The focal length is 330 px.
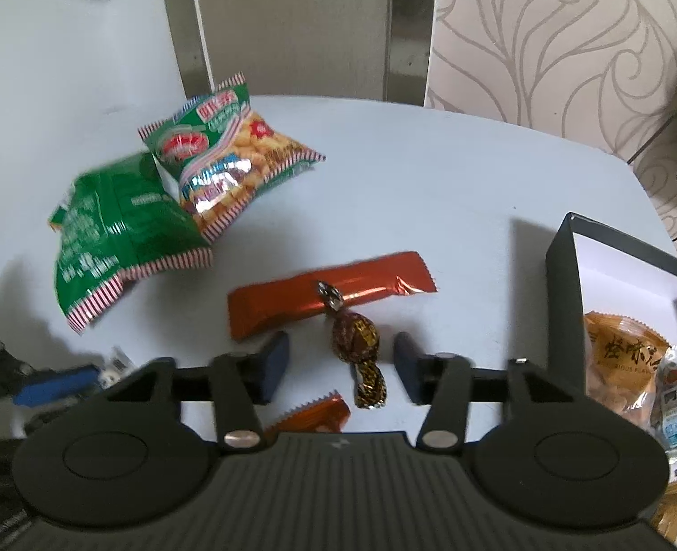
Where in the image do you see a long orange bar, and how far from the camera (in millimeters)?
[283,302], 181 millimeters

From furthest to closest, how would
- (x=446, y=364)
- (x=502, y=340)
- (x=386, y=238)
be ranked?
(x=386, y=238) → (x=502, y=340) → (x=446, y=364)

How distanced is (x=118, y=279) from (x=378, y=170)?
211 millimetres

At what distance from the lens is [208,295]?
194 mm

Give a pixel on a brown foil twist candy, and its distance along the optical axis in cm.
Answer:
(356, 339), 16.2 cm

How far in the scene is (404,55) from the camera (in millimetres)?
367

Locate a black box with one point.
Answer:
(562, 285)

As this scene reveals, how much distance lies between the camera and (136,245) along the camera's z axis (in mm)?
172

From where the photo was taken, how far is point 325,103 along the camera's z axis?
13.72 inches

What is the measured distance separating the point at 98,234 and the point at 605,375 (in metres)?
0.293

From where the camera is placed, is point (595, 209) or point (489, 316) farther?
point (595, 209)

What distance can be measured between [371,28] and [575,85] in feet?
1.054

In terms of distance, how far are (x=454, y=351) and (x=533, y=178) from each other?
0.204 m

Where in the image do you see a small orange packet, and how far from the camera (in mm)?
(314, 415), 149 mm

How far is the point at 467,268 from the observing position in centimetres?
20.7

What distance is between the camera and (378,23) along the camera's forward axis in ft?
1.107

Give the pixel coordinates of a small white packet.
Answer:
(674, 402)

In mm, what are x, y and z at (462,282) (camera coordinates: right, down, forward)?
(77, 5, 200)

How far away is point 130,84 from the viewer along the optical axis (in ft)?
1.649

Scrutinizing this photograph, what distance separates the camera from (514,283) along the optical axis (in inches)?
7.88

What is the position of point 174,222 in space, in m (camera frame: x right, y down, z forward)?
(-0.101, -0.032, 0.188)

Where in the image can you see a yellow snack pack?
[621, 361]

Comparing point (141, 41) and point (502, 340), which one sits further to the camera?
point (141, 41)
